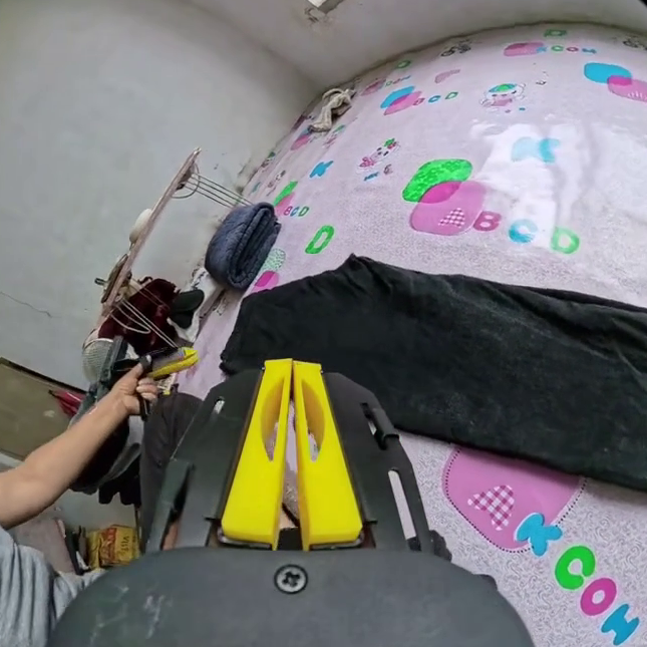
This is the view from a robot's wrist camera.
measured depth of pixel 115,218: 136 cm
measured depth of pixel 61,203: 111 cm
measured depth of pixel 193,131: 144 cm
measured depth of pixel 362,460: 7 cm
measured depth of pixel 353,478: 7 cm
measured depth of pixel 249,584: 4 cm
